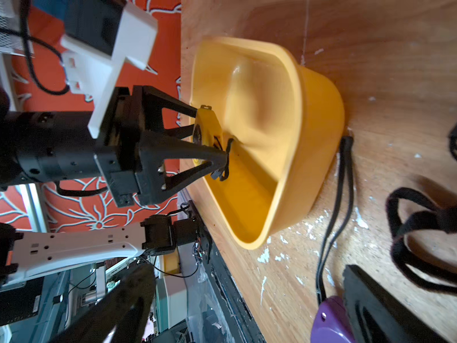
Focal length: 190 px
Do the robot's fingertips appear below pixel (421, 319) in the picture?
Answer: no
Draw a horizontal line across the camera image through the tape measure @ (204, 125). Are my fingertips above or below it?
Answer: below
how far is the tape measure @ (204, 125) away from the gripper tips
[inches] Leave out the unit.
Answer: 5.8
